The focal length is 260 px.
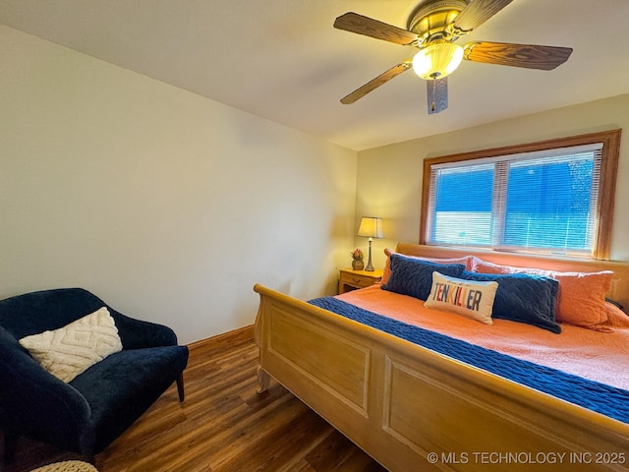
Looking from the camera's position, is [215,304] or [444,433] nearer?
[444,433]

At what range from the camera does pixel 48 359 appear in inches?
52.5

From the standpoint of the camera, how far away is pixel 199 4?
1361 millimetres

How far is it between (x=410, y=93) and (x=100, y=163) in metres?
2.51

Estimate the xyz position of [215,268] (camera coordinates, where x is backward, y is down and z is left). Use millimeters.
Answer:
(-2590, 330, 990)

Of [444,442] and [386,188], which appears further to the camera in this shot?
[386,188]

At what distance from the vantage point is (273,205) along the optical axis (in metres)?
3.00

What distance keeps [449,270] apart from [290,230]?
180cm

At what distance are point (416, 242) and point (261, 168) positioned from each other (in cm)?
212

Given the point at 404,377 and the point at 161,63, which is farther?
the point at 161,63

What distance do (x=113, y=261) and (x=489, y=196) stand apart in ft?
11.9

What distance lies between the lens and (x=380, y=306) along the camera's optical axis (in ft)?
6.82

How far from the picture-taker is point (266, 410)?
180cm

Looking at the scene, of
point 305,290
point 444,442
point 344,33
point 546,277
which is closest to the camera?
point 444,442

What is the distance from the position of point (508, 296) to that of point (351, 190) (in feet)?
8.33

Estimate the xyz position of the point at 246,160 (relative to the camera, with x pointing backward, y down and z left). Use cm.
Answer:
(-273, -79, 72)

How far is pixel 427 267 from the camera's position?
2.32 metres

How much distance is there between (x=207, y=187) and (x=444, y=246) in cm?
273

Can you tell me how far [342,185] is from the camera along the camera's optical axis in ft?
12.6

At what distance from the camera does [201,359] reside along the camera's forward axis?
2.40 meters

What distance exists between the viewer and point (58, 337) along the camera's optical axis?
143 cm

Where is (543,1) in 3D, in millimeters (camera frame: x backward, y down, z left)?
(-1275, -1157, -1133)

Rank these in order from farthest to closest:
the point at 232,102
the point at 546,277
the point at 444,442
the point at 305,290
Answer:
the point at 305,290 > the point at 232,102 > the point at 546,277 > the point at 444,442
